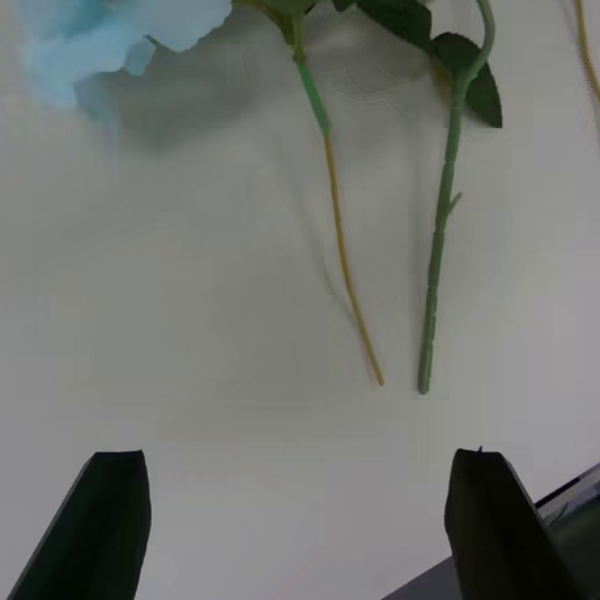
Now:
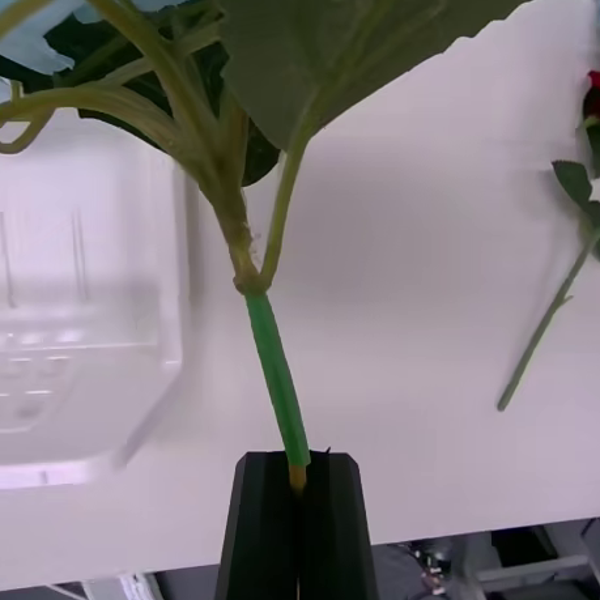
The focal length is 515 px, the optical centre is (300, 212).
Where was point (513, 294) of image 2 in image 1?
[373, 222]
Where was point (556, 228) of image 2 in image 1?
[398, 97]
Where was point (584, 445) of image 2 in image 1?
[554, 382]
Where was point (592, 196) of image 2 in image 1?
[435, 29]
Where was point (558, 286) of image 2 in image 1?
[437, 185]
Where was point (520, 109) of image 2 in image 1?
out of view
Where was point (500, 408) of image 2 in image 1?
[420, 388]
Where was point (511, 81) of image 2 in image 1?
out of view
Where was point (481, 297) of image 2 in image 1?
[326, 245]
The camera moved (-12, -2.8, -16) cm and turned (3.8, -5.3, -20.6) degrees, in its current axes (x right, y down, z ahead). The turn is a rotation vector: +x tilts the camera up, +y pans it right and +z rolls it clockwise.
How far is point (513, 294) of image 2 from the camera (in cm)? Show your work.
Match in image 1: (373, 222)
Lens distortion: small
Corrected for the turn = (373, 222) rotated by (-3.8, 5.3, 20.6) degrees = (407, 290)
Disparity in x = 407 - 513 = -106 px
Pixels from centre = 407 - 300 = 107 px
Depth = (focal length * move right - pixels from centre * move ahead) / disparity = (515 * (-12) - 107 * (-16)) / (-106) = (-6180 - (-1712)) / (-106) = -4468 / (-106) = 42.2 cm
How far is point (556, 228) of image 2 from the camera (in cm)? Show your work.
Match in image 1: (398, 97)
Lens distortion: small
Corrected for the turn = (398, 97) rotated by (-3.8, 5.3, 20.6) degrees = (475, 180)
Disparity in x = 475 - 556 = -81 px
Pixels from centre = 475 - 300 = 175 px
Depth = (focal length * move right - pixels from centre * move ahead) / disparity = (515 * (-12) - 175 * (-16)) / (-81) = (-6180 - (-2800)) / (-81) = -3380 / (-81) = 41.7 cm
